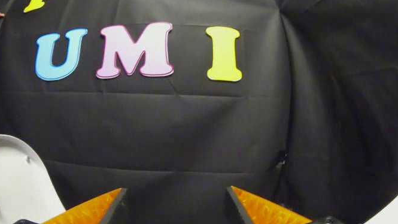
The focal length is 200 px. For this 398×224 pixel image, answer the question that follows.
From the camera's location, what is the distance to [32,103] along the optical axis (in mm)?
752

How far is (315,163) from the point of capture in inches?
29.02

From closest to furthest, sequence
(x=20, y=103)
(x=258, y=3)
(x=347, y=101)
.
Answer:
(x=347, y=101) → (x=20, y=103) → (x=258, y=3)

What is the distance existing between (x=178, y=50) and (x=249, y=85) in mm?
380

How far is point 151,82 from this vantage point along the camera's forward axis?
831mm

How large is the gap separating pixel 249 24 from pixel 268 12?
0.20 metres

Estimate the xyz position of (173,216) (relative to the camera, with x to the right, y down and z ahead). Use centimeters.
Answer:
(-10.2, 54.4, 77.0)

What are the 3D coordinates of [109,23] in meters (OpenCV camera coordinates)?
(-0.467, -0.550, 0.870)

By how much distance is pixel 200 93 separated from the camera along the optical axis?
84.6 cm

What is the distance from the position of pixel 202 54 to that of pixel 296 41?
1.726ft

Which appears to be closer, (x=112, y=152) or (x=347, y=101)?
(x=347, y=101)

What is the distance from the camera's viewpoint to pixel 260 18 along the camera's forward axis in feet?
3.12

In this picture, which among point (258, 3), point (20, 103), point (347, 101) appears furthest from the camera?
point (258, 3)

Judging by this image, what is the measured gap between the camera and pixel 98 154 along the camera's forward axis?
761 mm

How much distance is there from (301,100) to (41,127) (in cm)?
128.7

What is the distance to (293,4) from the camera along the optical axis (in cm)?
85.0

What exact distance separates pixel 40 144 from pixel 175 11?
1052 millimetres

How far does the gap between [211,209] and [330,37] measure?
3.330ft

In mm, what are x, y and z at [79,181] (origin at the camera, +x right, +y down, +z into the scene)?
(-539, 370, 731)

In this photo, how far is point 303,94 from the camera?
33.34 inches

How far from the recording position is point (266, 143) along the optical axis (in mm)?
855

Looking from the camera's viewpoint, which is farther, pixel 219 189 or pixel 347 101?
pixel 219 189

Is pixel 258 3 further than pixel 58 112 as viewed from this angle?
Yes
